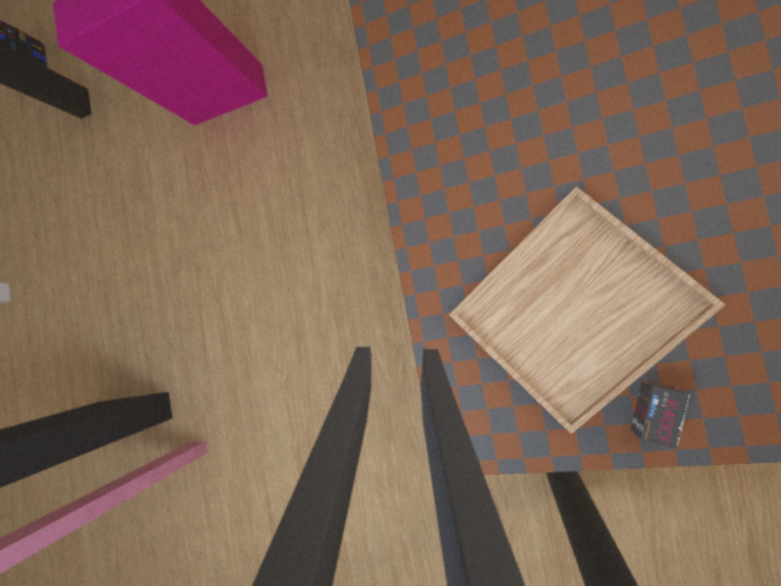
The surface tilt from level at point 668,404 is 0°.
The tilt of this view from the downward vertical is 15°.
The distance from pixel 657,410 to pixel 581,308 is 131 mm.
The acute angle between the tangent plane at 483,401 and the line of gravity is 90°.
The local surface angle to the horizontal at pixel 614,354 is 0°.
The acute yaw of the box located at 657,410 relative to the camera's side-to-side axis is 79°.
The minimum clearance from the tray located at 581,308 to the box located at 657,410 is 8 mm.
